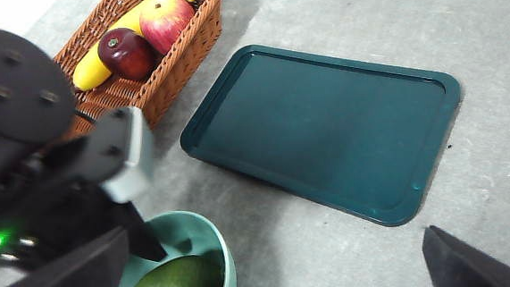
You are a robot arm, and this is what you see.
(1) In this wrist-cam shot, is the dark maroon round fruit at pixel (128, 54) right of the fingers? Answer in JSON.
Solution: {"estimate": false}
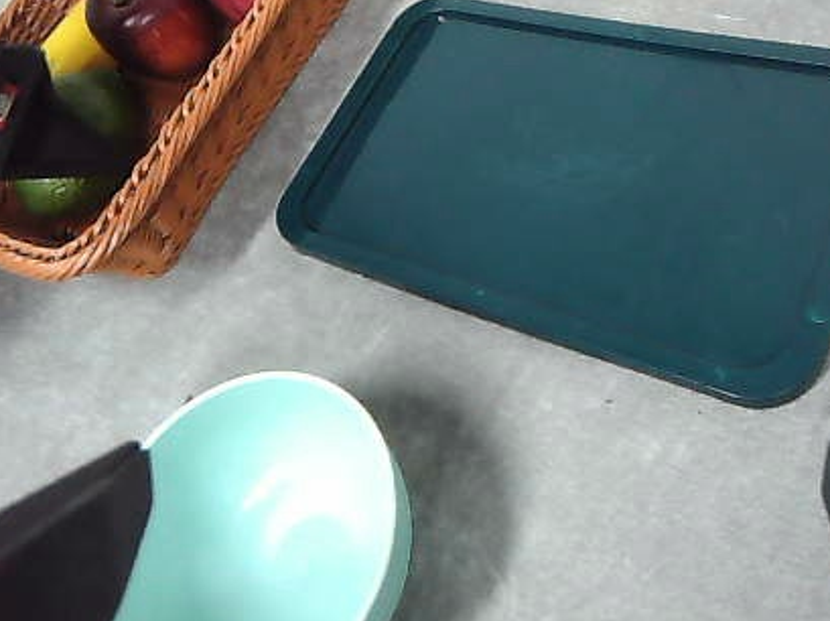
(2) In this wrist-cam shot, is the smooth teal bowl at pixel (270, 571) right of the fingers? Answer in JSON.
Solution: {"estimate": false}
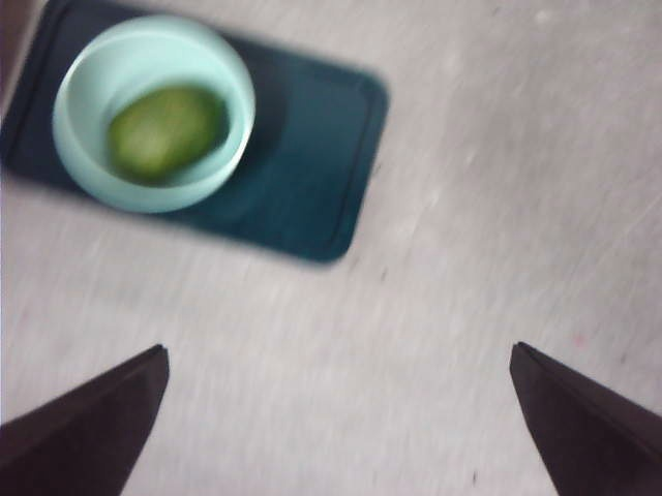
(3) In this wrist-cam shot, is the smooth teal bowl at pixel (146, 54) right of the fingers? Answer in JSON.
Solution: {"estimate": false}
